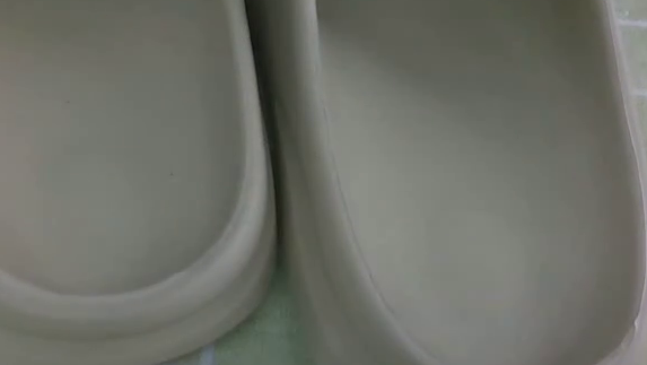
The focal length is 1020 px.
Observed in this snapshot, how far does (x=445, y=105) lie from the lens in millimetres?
282

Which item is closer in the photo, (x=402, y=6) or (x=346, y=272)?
(x=346, y=272)

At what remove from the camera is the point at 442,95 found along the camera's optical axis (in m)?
0.285

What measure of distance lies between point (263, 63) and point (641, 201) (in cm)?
10.1

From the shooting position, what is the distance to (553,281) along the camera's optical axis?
244 mm

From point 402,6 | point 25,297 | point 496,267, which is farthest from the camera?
point 402,6

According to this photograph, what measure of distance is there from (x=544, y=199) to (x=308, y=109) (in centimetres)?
6.7

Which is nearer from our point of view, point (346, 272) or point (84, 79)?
point (346, 272)

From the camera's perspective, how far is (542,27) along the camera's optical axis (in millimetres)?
292

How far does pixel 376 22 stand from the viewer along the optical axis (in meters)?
0.301

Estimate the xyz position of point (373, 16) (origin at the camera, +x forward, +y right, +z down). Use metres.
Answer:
(0.302, 0.015, -0.049)

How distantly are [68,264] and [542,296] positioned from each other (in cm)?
11.0

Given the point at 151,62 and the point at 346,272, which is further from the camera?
the point at 151,62

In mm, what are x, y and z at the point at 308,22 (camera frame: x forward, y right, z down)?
(252, -4, -40)

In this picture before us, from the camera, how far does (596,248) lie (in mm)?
247

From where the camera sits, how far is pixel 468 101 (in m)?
0.284

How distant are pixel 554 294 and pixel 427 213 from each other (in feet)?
0.123

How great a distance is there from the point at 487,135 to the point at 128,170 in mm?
97

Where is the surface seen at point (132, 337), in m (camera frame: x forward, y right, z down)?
(0.222, -0.041, 0.034)

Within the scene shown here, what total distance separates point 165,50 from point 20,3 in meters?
0.044

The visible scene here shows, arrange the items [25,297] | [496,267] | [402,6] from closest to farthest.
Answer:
[25,297] < [496,267] < [402,6]

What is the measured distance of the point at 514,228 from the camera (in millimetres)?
256

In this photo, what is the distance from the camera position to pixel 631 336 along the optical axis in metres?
0.223
